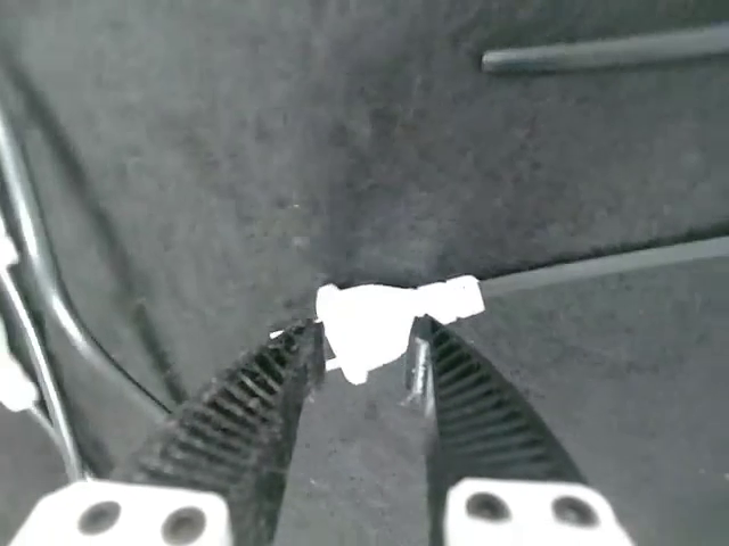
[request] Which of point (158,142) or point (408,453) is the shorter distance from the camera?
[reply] point (158,142)
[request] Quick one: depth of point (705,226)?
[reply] 0.120 m
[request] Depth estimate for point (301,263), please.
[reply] 0.132 m
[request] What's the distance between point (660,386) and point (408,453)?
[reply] 0.072 m
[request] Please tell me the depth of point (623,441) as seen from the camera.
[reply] 0.148 m
